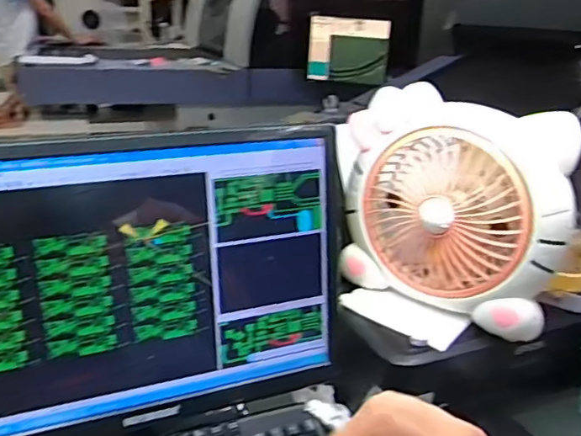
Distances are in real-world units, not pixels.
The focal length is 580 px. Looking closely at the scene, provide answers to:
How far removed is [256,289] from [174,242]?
0.691 meters

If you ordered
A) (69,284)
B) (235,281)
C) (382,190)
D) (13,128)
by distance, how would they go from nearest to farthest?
(69,284)
(382,190)
(235,281)
(13,128)

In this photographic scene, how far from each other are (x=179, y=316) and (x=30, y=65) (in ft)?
7.660

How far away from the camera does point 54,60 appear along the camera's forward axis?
260.4 centimetres

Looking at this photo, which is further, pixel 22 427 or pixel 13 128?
pixel 13 128

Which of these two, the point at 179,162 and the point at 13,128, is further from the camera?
the point at 13,128

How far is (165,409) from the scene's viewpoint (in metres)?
0.600

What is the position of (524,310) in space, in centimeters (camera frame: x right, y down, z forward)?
(25.3, 10.0, 63.5)

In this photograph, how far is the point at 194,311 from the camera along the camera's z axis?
593 mm

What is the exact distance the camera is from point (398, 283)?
715 mm

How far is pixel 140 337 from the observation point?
0.574 metres

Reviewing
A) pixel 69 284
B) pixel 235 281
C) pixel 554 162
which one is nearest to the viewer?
pixel 69 284

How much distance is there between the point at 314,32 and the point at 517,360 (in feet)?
6.586

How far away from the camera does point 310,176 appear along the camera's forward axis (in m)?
0.621

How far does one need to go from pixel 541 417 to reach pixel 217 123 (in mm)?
2036

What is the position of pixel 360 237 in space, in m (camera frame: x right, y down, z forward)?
(0.089, 0.025, 0.742)

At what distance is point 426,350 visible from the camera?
628 millimetres

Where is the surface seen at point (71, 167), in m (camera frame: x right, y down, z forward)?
(-0.197, -0.045, 0.518)

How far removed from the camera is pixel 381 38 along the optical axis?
2.263 m

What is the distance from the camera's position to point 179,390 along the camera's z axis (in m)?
0.608

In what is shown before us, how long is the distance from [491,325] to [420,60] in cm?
204.7

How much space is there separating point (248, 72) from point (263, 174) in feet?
6.145

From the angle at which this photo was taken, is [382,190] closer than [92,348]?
No
